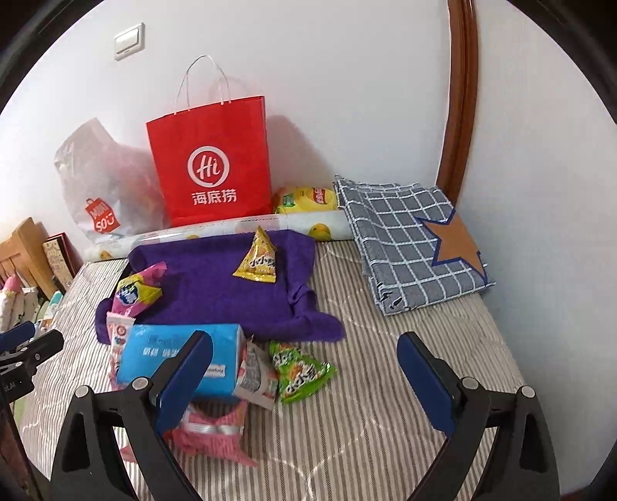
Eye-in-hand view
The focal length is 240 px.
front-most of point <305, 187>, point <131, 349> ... Point <131, 349>
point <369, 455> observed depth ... 190 millimetres
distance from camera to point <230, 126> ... 341 millimetres
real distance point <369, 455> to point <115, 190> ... 604 millimetres
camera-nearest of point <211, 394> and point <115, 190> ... Point <211, 394>
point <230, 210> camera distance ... 457 millimetres
